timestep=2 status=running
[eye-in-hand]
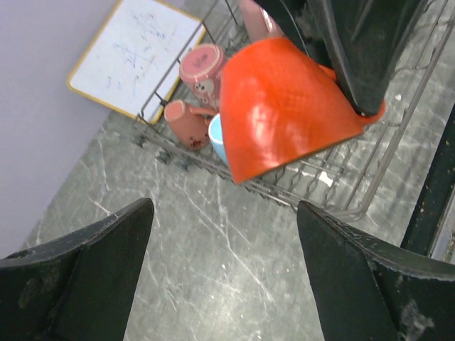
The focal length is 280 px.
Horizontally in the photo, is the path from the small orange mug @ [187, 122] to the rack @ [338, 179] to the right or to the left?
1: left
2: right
2
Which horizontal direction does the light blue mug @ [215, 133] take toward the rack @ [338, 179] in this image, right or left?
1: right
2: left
1
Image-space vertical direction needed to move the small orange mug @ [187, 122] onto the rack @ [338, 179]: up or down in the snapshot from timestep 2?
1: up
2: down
2
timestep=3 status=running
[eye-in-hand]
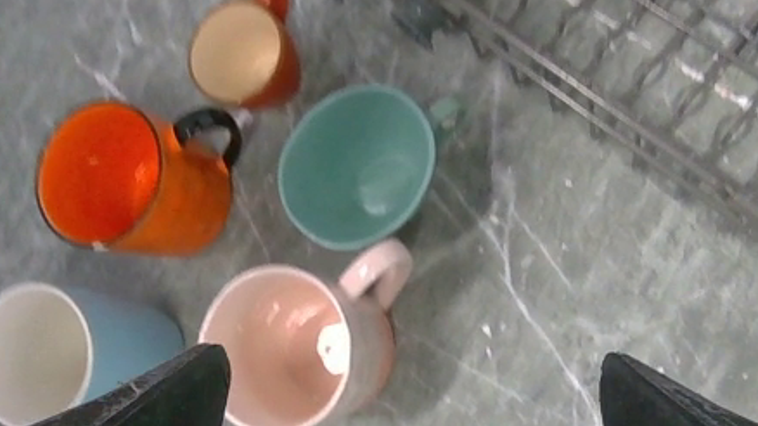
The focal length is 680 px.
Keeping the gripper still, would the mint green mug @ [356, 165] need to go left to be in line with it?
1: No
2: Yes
1
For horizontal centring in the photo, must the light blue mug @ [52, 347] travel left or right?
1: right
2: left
1
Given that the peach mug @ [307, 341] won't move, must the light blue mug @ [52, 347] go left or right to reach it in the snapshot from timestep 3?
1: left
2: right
2
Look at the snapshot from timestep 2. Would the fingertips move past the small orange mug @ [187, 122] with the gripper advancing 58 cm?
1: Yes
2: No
1
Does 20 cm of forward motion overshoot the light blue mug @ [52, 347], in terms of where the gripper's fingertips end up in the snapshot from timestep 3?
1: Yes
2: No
1
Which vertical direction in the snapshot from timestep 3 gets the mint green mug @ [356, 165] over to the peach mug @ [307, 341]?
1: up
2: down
2
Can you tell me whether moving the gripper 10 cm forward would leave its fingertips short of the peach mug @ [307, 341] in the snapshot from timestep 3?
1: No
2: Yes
2
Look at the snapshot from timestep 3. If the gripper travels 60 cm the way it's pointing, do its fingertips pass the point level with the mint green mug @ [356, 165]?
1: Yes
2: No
1
